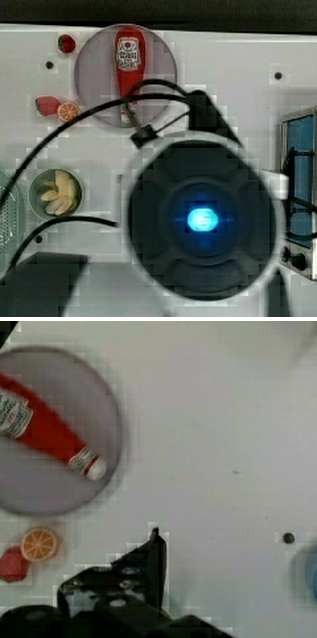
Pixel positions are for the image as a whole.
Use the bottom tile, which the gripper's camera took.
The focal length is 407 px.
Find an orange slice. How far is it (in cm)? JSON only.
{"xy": [40, 543], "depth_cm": 54.9}
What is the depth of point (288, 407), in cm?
61.5
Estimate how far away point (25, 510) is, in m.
0.568
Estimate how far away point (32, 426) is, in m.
0.522
